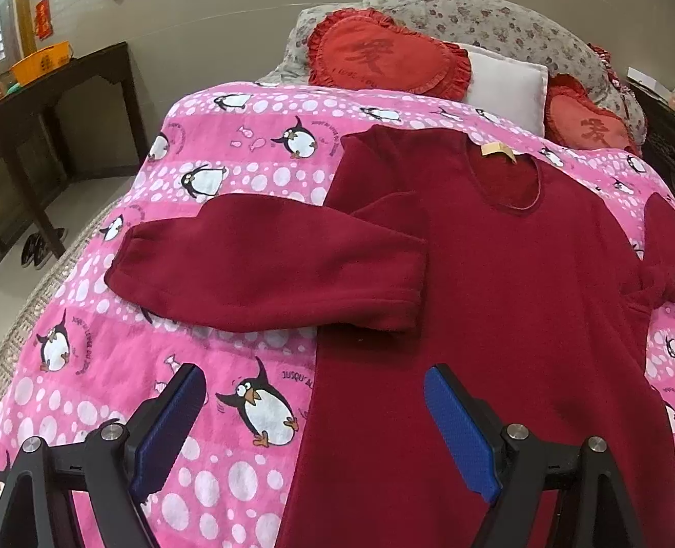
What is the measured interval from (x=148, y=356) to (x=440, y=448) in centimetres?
20.4

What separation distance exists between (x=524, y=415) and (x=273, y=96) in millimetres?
423

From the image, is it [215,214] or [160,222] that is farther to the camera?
[160,222]

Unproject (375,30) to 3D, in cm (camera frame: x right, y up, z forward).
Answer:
(11.5, 65.3, 65.2)

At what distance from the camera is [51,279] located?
0.738 ft

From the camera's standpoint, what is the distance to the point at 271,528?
0.427ft

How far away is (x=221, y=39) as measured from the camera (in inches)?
39.17

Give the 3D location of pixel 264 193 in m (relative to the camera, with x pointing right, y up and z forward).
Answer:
(-0.072, 0.081, 0.299)

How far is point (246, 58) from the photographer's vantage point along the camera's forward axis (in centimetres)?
105.8

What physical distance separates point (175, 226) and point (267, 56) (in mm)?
1180

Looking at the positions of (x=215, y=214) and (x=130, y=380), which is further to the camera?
(x=215, y=214)

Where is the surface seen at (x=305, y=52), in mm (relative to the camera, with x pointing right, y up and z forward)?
(-83, 671, 773)

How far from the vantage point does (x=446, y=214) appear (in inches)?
10.94

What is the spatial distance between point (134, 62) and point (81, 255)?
5.027 feet

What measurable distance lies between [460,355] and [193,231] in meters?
0.219

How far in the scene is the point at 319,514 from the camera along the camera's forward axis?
0.430 feet

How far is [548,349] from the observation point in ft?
0.644

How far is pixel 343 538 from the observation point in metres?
0.122

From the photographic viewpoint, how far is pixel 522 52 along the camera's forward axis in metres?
0.652

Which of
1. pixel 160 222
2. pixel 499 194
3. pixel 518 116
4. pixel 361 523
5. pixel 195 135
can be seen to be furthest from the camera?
pixel 518 116

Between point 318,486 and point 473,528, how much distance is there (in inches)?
3.74

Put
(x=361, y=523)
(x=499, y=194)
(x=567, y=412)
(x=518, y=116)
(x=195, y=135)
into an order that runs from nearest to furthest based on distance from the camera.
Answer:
(x=361, y=523) → (x=567, y=412) → (x=499, y=194) → (x=195, y=135) → (x=518, y=116)

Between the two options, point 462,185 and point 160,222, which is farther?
point 462,185
